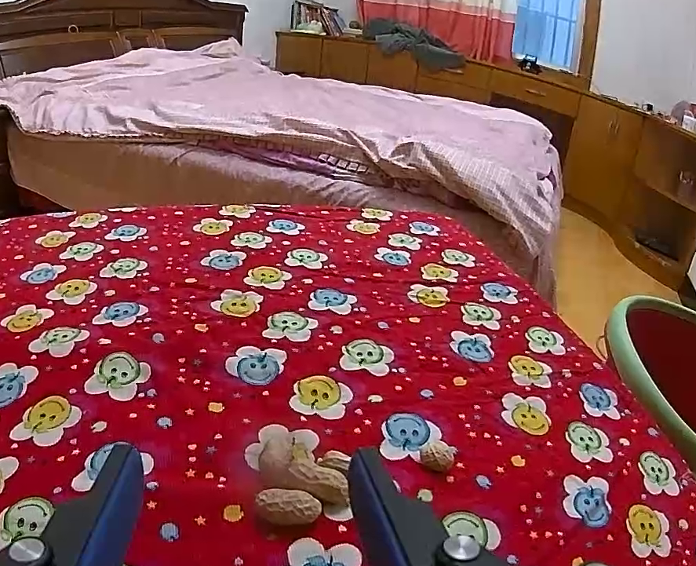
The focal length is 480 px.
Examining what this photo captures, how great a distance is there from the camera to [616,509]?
22.6cm

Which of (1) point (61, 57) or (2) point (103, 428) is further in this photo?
(1) point (61, 57)

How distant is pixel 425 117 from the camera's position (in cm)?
165.3

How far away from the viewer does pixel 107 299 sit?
1.104 ft

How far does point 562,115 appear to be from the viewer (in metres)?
2.857

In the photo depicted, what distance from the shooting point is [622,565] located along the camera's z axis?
193mm

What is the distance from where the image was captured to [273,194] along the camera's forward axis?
109.8cm

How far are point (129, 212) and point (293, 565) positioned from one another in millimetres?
421

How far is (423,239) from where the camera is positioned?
52.0 cm

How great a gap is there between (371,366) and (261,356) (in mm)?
71

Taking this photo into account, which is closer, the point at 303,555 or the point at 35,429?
the point at 303,555

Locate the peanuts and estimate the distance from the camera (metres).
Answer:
(297, 481), 0.208 metres

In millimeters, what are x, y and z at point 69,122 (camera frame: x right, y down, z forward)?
(-916, -577, 1386)

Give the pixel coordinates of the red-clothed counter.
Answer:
[180, 316]

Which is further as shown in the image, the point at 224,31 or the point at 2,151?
the point at 224,31

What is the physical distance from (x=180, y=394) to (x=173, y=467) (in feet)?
0.186

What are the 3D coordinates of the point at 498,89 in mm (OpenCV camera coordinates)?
(1064, -1311, 2993)

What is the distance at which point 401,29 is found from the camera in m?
3.209

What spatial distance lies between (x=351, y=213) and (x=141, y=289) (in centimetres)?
27.4
